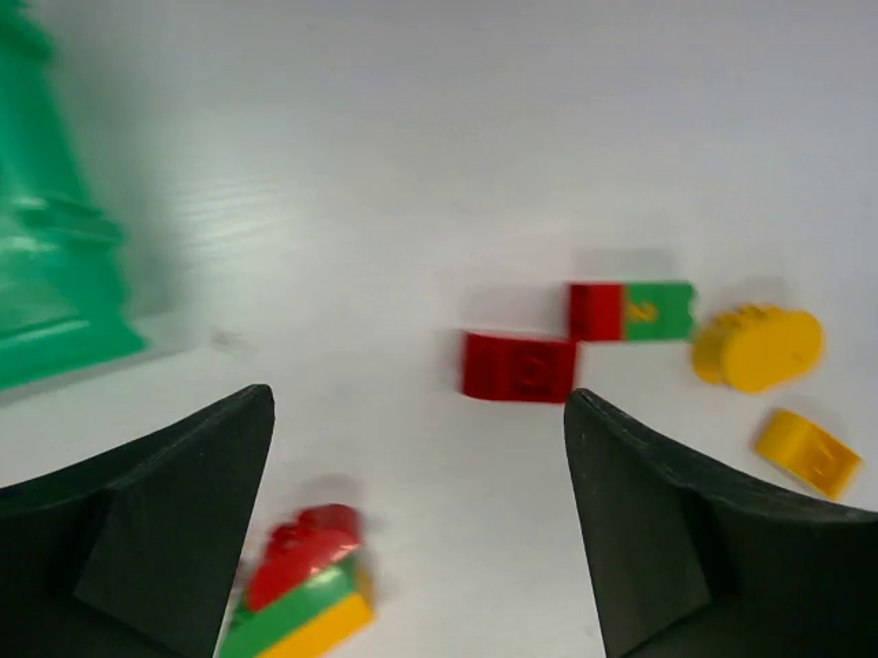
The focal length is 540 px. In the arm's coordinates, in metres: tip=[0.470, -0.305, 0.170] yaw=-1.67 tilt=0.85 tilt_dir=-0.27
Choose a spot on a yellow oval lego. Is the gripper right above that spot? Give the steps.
Yellow oval lego: at (775, 346)
Where the gripper would land: (372, 356)
Gap right in the image ≈ 0.216 m
Gap up in the image ≈ 0.006 m
Image right, in the arm's axes = (cos(yaw), sin(yaw)) = (cos(-1.67), sin(-1.67)) = (-0.099, -0.995)
Image up, in the arm's axes = (-sin(yaw), cos(yaw)) = (0.995, -0.099)
Move = gap right × image right + gap up × image up = 0.216 × (-0.099, -0.995) + 0.006 × (0.995, -0.099) = (-0.015, -0.216) m
New position = tip + move = (0.470, -0.305) + (-0.015, -0.216) = (0.455, -0.521) m
Distance to move = √((-0.015)² + (-0.216)²) = 0.217 m
Lined up (within 0.02 m)? 0.217 ≥ 0.02, so no
